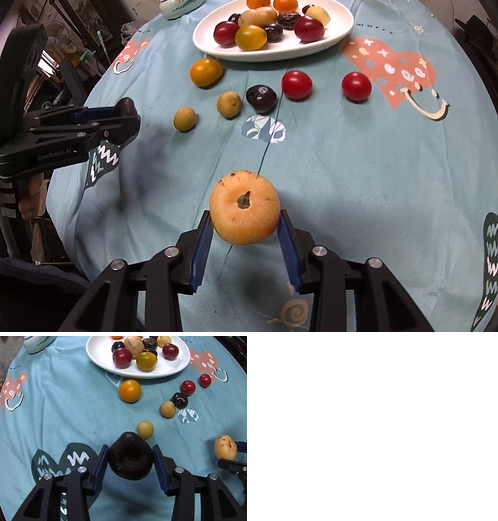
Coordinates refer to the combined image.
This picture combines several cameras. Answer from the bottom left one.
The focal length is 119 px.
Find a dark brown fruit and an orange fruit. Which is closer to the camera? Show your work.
Dark brown fruit: pixel (131, 458), depth ≈ 10.7 cm
Orange fruit: pixel (130, 390), depth ≈ 18.7 cm
Depths: 10.7 < 18.7
Answer: dark brown fruit
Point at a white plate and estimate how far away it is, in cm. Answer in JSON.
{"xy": [99, 352], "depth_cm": 24.8}
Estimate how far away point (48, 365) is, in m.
0.242
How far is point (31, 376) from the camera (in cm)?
22.3
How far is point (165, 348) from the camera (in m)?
0.232
